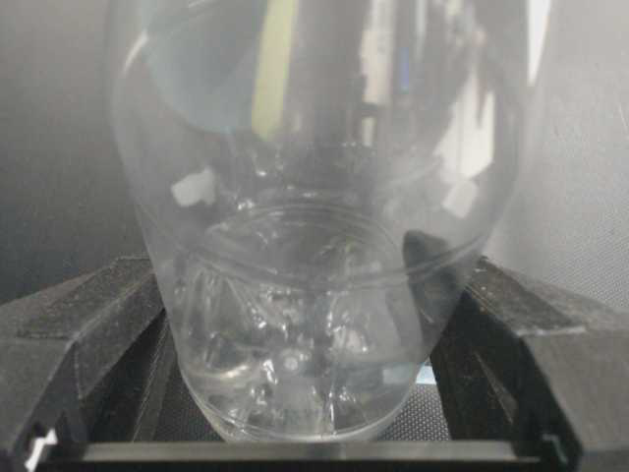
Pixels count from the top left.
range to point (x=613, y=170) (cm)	20
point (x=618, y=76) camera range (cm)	22
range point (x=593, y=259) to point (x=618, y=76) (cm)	8
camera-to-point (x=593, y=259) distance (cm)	18
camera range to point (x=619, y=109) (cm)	21
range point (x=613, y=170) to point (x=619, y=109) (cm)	3
